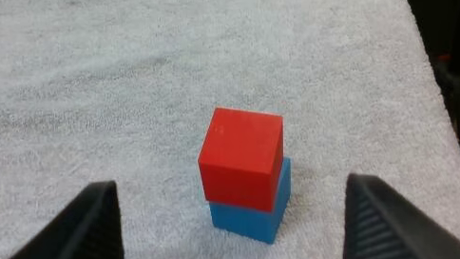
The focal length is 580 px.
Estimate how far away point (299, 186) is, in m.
0.383
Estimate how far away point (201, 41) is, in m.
0.490
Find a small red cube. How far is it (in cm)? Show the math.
Position in the image: (242, 150)
Edge pixels: (232, 204), (248, 111)
Apparent size = sqrt((248 - 232)^2 + (204 - 111)^2) = 94 px
True size ≈ 5.3 cm
Distance from the camera = focal length * true size / apparent size = 580 * 5.3 / 94 = 32.7 cm
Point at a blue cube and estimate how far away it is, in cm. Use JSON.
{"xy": [258, 225], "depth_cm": 34.1}
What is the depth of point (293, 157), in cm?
39.9
